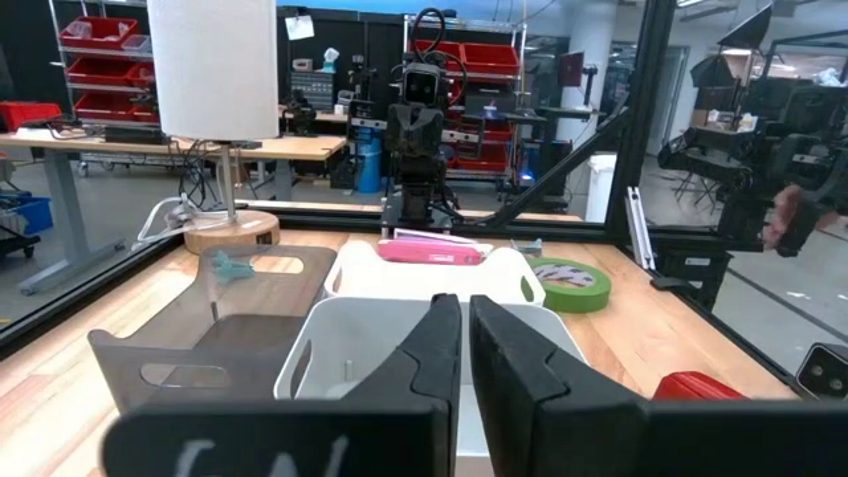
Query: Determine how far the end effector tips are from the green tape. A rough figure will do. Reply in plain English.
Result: The fingertips are 448 mm from the green tape.
